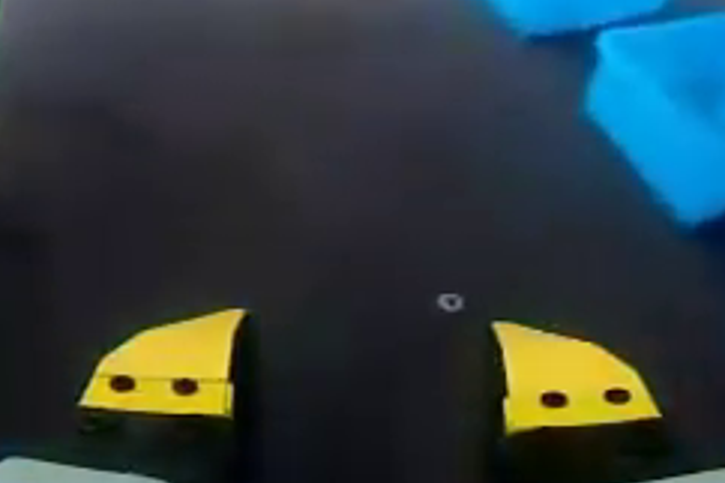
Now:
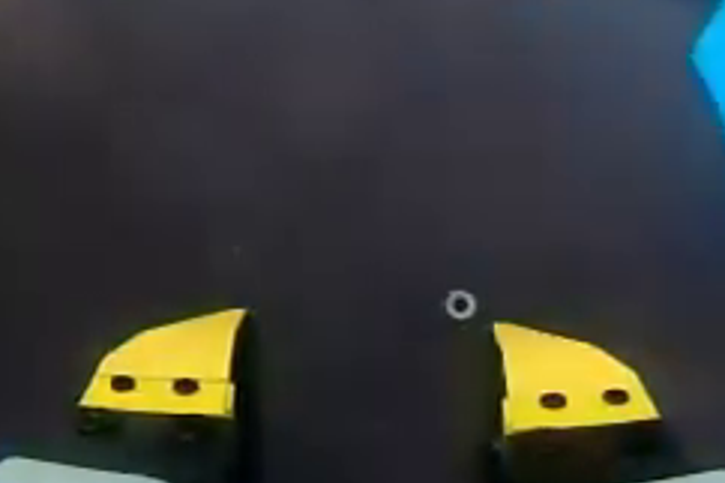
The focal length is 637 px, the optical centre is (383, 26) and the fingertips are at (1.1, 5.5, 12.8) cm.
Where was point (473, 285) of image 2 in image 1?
[459, 289]
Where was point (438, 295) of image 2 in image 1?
[431, 297]
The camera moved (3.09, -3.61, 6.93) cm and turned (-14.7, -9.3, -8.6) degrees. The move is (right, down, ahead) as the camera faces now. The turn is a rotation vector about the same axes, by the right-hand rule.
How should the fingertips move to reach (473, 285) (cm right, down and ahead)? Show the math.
Match in image 1: (459, 289)
Lens distortion: noticeable, but triangulation still works here
Corrected for the turn = (459, 289) rotated by (14.7, 9.3, 8.6) degrees = (531, 133)
Disparity in y = 133 - 285 = -152 px
Pixels from centre = 133 - 26 = 107 px
Depth = (focal length * move down - pixels from centre * move ahead) / disparity = (637 * (-3.61) - 107 * 6.93) / (-152) = (-2299.57 - 741.51) / (-152) = -3041.08 / (-152) = 20.0 cm
Right of the camera ~ 3.0 cm
Down from the camera ~ 8.7 cm
From the fingertips = (right, down, depth) - fingertips = (3.0, 8.7, 20.0) - (1.1, 5.5, 12.8) = (1.9, 3.2, 7.2) cm
Is that point where the fingertips would close? no
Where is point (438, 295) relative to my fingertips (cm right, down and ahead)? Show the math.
Match in image 1: (431, 297)
Lens distortion: noticeable, but triangulation still works here
Corrected for the turn = (431, 297) rotated by (14.7, 9.3, 8.6) degrees = (502, 134)
Disparity in y = 134 - 295 = -161 px
Pixels from centre = 134 - 26 = 108 px
Depth = (focal length * move down - pixels from centre * move ahead) / disparity = (637 * (-3.61) - 108 * 6.93) / (-161) = (-2299.57 - 748.44) / (-161) = -3048.01 / (-161) = 18.9 cm
Right of the camera ~ 1.7 cm
Down from the camera ~ 8.5 cm
From the fingertips = (right, down, depth) - fingertips = (1.7, 8.5, 18.9) - (1.1, 5.5, 12.8) = (0.6, 3.0, 6.1) cm
Is that point where the fingertips would close? no
